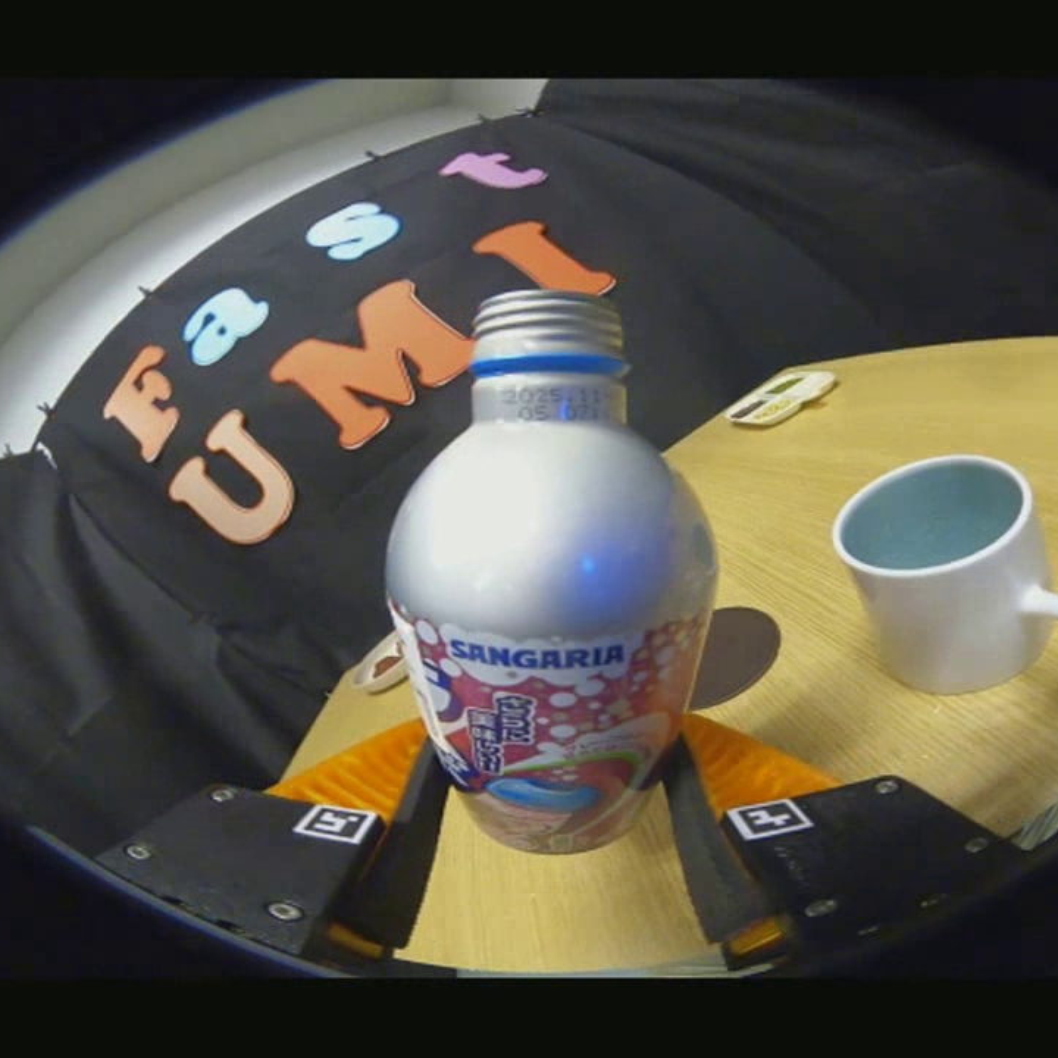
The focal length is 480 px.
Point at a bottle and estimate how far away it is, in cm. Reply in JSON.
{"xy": [550, 588], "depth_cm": 7.4}
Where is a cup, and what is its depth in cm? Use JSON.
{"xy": [947, 573], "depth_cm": 9.2}
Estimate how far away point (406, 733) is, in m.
0.12
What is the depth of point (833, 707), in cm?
15.2
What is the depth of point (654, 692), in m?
0.09
